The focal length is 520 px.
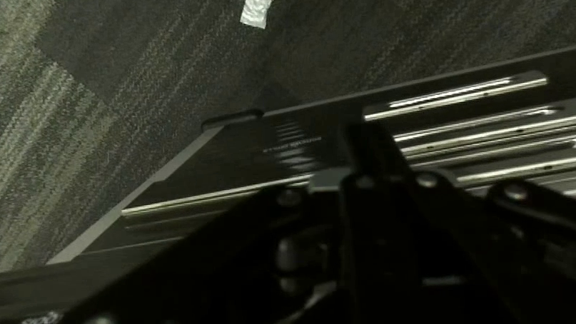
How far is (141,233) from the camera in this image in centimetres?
44.1

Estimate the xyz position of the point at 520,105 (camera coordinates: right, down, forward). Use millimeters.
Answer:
(217, -53, 481)

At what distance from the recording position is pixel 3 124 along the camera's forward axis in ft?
3.642

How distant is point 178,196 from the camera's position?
0.501m

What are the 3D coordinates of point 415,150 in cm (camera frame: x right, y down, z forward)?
(10.9, -1.0, 44.1)

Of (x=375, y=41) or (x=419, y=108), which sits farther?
(x=375, y=41)

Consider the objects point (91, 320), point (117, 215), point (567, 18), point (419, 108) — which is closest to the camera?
point (91, 320)

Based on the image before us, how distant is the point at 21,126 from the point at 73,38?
0.238m

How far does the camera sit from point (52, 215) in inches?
46.10

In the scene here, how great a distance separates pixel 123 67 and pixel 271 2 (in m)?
0.322

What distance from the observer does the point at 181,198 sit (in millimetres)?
493

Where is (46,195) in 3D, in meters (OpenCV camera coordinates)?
(-0.527, 0.073, 1.155)

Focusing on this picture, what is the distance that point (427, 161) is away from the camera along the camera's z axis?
415 millimetres

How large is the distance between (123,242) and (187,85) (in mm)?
604

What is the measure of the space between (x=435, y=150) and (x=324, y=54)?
1.728ft

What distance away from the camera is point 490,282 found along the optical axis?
0.089 meters

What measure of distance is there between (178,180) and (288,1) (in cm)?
46.5

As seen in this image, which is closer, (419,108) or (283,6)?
(419,108)

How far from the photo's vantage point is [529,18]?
2.732 ft

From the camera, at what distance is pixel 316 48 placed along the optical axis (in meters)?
0.920

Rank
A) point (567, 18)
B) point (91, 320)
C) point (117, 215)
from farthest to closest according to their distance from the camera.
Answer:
point (567, 18) > point (117, 215) > point (91, 320)

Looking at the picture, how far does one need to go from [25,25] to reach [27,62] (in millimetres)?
74

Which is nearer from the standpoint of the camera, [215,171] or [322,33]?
[215,171]
